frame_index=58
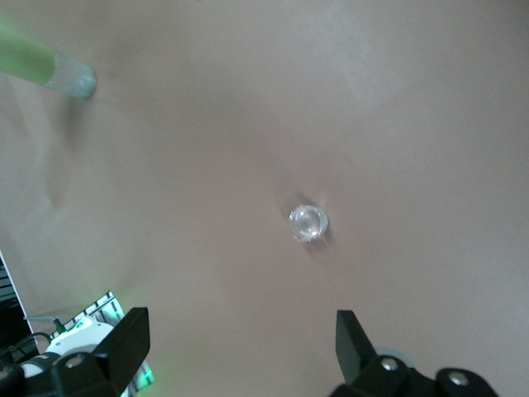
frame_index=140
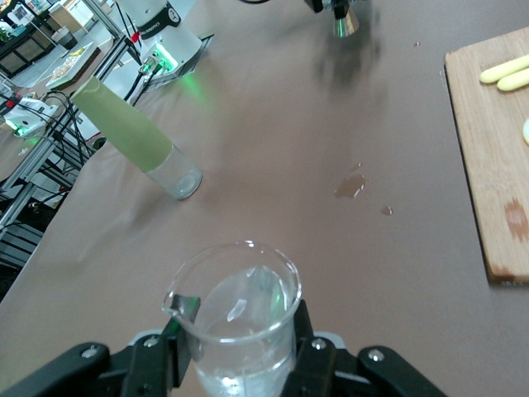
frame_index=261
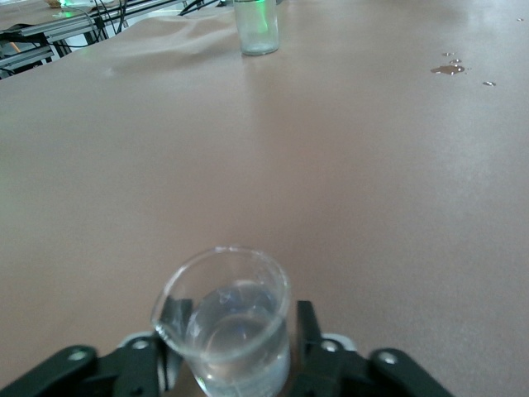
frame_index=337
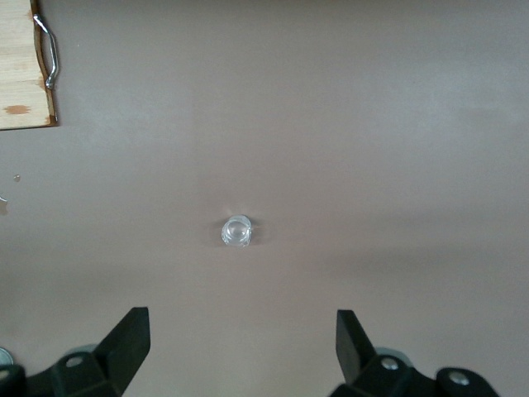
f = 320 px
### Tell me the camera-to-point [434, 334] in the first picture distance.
43.2cm.

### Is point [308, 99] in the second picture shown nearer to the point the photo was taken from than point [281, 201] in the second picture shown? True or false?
False

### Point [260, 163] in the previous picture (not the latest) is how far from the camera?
Around 29.1cm.

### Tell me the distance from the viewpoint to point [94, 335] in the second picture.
It's 49.3cm away.

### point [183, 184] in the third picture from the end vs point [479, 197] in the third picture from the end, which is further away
Point [183, 184] in the third picture from the end.

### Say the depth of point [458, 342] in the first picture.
Roughly 42.2cm.

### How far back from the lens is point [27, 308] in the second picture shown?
I'd say 63.2cm.

